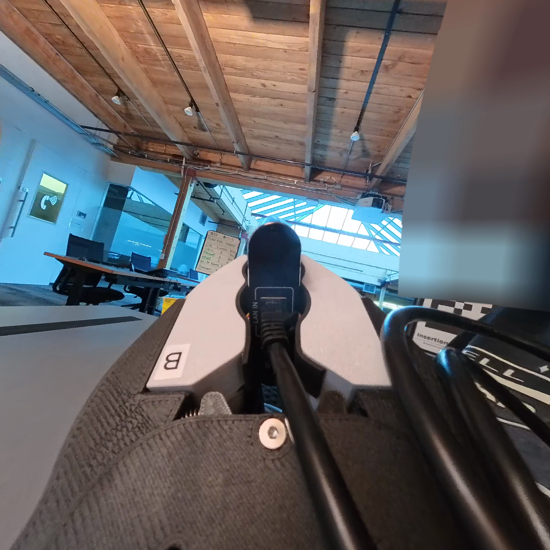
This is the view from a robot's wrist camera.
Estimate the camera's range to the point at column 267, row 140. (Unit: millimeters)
4041 millimeters
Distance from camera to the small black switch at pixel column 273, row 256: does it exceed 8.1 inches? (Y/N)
N
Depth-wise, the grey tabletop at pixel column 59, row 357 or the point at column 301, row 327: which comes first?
the point at column 301, row 327
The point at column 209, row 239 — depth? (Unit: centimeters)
168.1 centimeters
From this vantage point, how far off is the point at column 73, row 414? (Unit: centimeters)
24.2 centimeters
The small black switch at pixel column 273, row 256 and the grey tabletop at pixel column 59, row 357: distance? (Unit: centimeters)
44.3 centimeters
